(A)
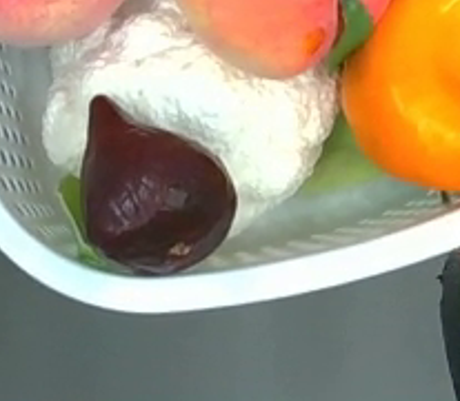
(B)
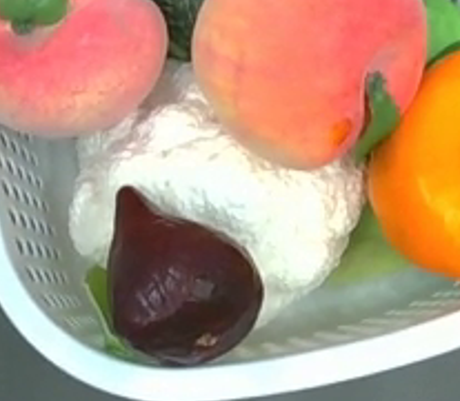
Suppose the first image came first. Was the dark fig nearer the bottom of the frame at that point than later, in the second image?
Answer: no
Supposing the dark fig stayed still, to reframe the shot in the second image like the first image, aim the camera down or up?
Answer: down
